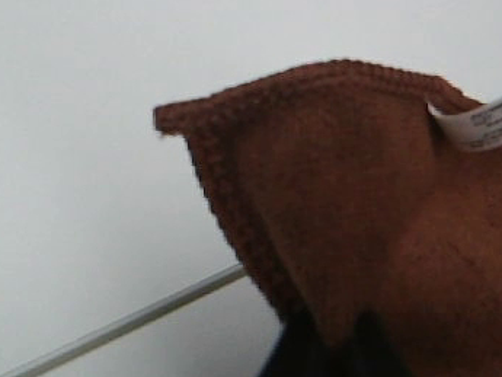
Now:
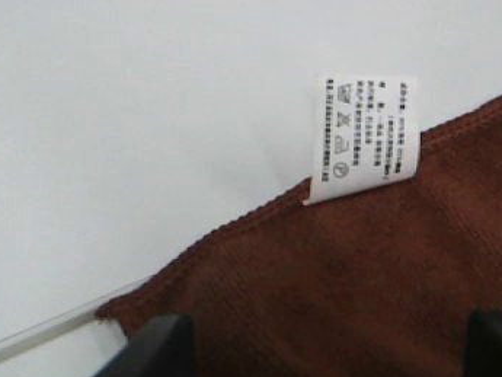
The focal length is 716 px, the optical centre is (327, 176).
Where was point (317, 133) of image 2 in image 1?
moved
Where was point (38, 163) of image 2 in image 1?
[15, 203]
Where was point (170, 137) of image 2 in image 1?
[135, 178]
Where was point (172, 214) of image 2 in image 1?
[137, 249]
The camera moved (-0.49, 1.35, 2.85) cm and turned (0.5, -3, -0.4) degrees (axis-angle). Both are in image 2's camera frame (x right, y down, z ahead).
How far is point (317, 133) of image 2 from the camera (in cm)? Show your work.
Same point in image 1: it moved, so can't triangulate
Depth ≈ 20.1 cm
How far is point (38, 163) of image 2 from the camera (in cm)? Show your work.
Same point in image 1: (15, 203)
Lens distortion: small
Without the rotation = (15, 203) rotated by (-0.5, 3, 0.4) degrees = (58, 207)
Parallax in y = 207 - 163 = 44 px
Pixels from centre = 207 - 176 = 31 px
Depth = (focal length · move down - pixels from centre · move ahead) / parallax = (716 · 1.35 - 31 · 2.85) / 44 = (966.6 - 88.35) / 44 = 878.25 / 44 = 20.0 cm
